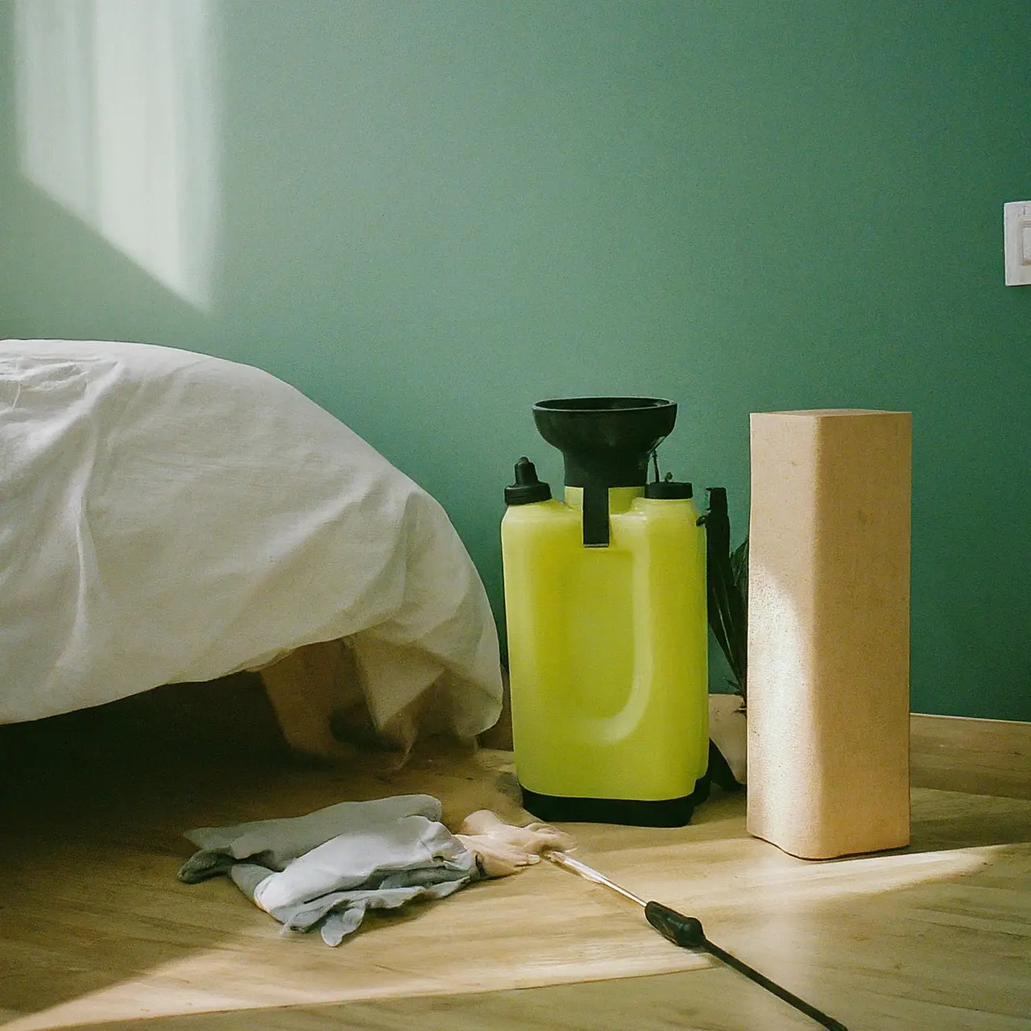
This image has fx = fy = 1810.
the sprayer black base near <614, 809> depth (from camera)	2.11 m
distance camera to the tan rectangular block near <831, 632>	1.94 m
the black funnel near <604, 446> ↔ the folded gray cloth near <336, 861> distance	0.56 m
